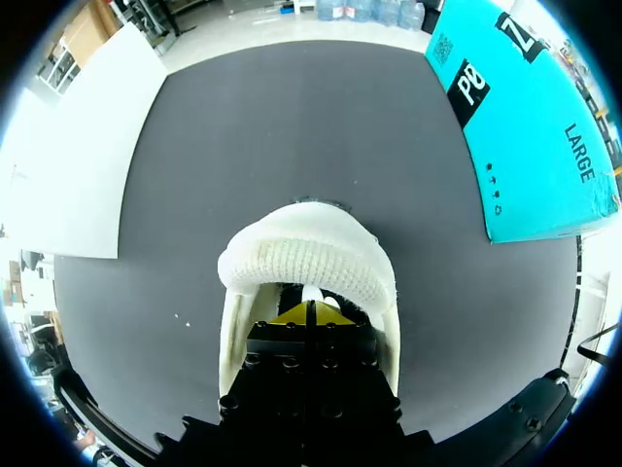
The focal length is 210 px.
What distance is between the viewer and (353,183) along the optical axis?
16.4 cm

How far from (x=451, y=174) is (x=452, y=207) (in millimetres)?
34

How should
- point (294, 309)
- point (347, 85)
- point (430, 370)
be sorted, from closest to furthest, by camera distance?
1. point (294, 309)
2. point (430, 370)
3. point (347, 85)

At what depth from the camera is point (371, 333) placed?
79 mm

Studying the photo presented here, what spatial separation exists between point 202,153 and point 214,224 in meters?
0.077

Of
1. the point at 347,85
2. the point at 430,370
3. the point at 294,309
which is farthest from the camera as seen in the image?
the point at 347,85

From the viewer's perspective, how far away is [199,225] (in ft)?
0.534

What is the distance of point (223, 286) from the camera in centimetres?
15.4

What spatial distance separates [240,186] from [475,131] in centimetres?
24.2

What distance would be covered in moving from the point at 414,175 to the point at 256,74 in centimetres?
21.3

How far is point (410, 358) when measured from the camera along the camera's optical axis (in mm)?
138

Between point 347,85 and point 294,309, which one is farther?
point 347,85

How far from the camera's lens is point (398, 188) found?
16.2 centimetres

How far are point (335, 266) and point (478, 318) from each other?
0.183 metres

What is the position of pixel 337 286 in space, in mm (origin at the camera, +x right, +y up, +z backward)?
(10, -23, -80)

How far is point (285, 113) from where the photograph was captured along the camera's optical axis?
0.178 metres

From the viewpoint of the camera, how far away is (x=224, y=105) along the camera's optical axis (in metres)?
0.184

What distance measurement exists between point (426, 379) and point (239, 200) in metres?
0.238

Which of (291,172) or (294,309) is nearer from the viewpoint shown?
(294,309)

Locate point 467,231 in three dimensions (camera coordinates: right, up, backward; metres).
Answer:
(0.146, -0.002, -0.153)

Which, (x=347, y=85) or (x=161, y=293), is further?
(x=347, y=85)

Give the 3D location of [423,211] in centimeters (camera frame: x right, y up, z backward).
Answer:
(9.4, 1.5, -15.8)

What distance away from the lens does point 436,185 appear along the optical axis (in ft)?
0.528
